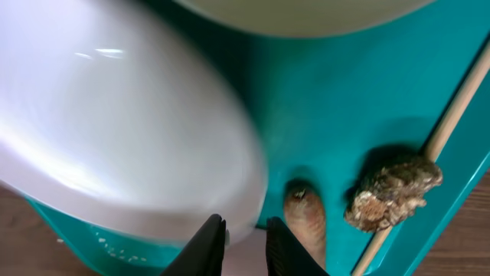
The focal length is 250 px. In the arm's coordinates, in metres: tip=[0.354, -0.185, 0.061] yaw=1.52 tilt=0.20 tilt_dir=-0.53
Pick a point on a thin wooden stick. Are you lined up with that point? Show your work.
Thin wooden stick: pixel (446, 126)
Spot straight below the gripper: (254, 133)
Error right in the picture: about 0.104 m
Error up in the picture: about 0.012 m
Picture right, in the arm's axes = (cos(yaw), sin(yaw)) = (cos(1.52), sin(1.52)) = (0.051, 0.999)
Picture up, in the arm's axes = (-sin(yaw), cos(yaw)) = (-0.999, 0.051)
Move = error right * picture right + error up * picture up = 0.104 * (0.051, 0.999) + 0.012 * (-0.999, 0.051) = (-0.007, 0.105) m
New position = tip + move = (0.354, -0.185) + (-0.007, 0.105) = (0.347, -0.080) m
Distance to move = sqrt((-0.007)^2 + 0.105^2) = 0.105 m
Lined up (within 0.02 m)? 0.105 >= 0.02, so no
